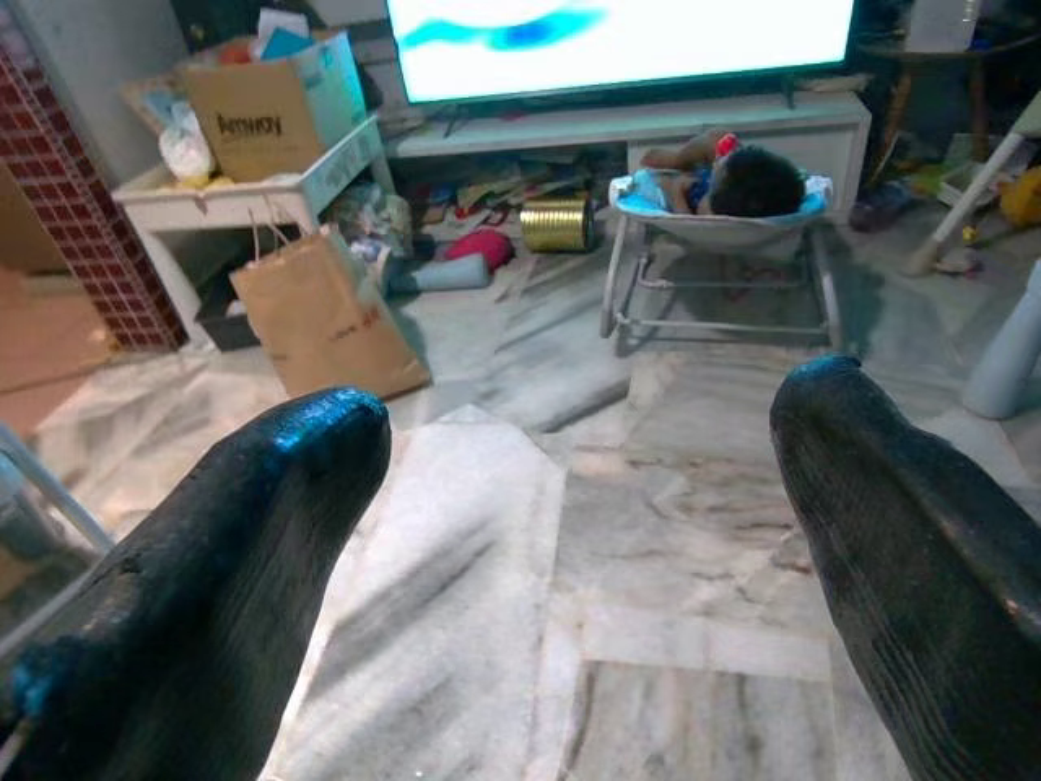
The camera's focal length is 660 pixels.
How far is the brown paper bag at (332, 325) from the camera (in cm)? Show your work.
Actual size ~ 25.3 cm
Opposite edges: (271, 360), (381, 299)
Apparent size = sqrt((381 - 271)**2 + (360 - 299)**2) = 126 px
Depth = focal length * actual size / apparent size = 660 * 25.3 / 126 = 132.5 cm
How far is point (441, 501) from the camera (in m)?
1.153
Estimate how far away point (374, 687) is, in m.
0.912
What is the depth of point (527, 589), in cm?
99.3
